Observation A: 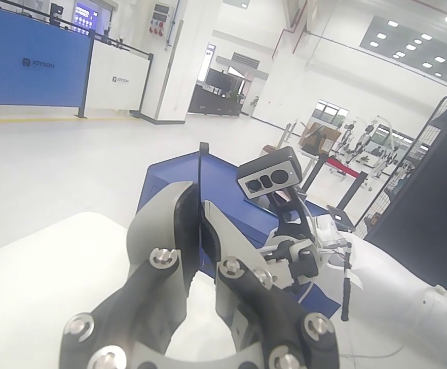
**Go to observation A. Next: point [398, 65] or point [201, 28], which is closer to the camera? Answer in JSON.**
{"value": "point [201, 28]"}

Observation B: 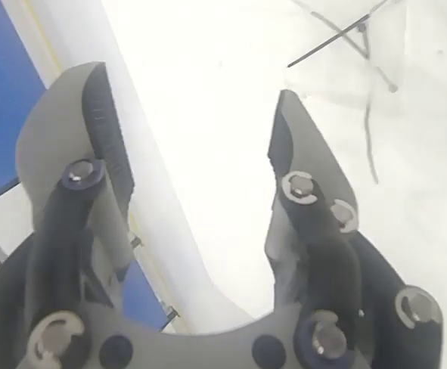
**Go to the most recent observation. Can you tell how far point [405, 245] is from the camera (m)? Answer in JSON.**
{"value_m": 0.33}

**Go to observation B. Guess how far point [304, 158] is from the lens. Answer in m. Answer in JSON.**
{"value_m": 0.10}

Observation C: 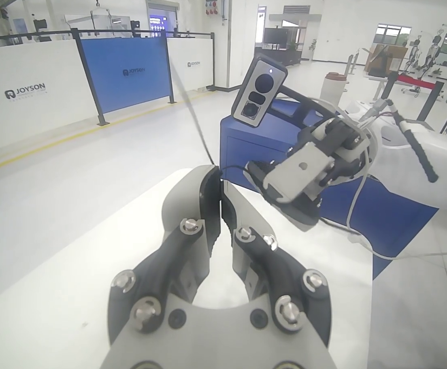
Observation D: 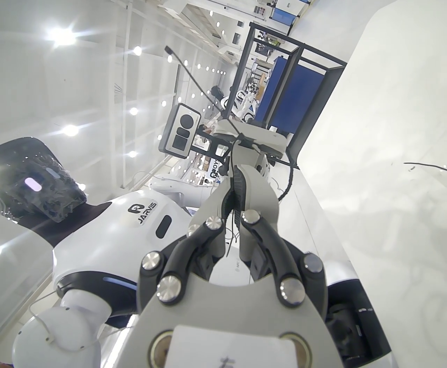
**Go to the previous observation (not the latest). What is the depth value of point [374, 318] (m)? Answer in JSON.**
{"value_m": 0.91}

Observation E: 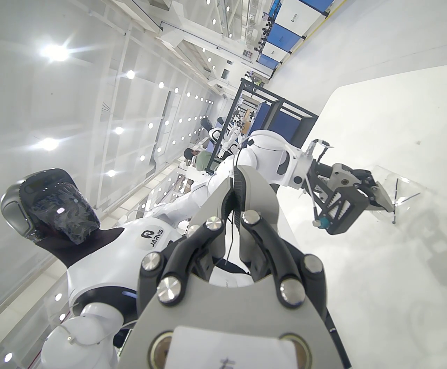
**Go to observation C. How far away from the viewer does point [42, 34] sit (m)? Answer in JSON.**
{"value_m": 2.11}

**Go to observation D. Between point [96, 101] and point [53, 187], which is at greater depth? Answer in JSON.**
{"value": "point [96, 101]"}

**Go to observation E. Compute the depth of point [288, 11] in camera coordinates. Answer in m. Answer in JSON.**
{"value_m": 3.50}

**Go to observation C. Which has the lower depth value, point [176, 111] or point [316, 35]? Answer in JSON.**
{"value": "point [176, 111]"}

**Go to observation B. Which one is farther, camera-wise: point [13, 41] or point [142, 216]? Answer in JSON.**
{"value": "point [142, 216]"}

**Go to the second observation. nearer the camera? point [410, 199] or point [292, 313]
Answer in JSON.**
{"value": "point [292, 313]"}

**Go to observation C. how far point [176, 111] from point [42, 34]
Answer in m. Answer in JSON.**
{"value_m": 1.93}

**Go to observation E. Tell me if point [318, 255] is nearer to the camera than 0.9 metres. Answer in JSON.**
{"value": true}

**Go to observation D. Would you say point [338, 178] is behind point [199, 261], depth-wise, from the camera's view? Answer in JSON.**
{"value": true}

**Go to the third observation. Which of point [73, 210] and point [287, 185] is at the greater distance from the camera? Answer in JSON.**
{"value": "point [73, 210]"}

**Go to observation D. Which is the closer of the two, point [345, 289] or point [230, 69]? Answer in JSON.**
{"value": "point [345, 289]"}

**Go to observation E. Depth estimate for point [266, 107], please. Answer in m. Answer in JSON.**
{"value_m": 1.72}

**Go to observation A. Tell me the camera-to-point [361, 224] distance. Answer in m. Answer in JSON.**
{"value_m": 2.28}

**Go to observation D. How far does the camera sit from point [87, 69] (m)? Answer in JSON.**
{"value_m": 3.01}

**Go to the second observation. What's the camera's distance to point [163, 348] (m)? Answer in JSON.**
{"value_m": 0.07}

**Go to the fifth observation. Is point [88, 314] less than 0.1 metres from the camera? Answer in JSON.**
{"value": false}

